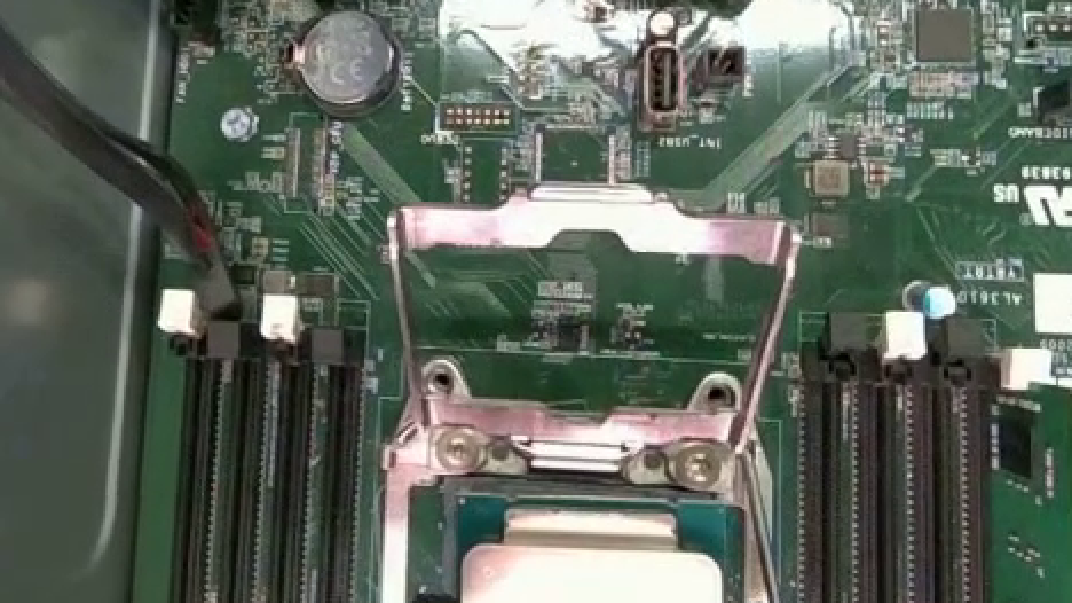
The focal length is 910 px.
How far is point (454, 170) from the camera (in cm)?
19.1
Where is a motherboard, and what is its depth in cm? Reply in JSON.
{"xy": [924, 120], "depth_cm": 18.2}
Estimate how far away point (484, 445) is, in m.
0.177
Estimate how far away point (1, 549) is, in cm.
14.9
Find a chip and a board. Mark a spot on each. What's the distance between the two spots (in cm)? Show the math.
Chip: pixel (944, 28), depth ~ 18.3 cm
Board: pixel (862, 106), depth ~ 18.3 cm
Offset across the image ~ 2.3 cm
Depth offset = 18.3 - 18.3 = 0.0 cm
Straight-line distance = sqrt(offset across the image**2 + depth offset**2) = sqrt(2.3**2 + 0.0**2) = 2.3 cm
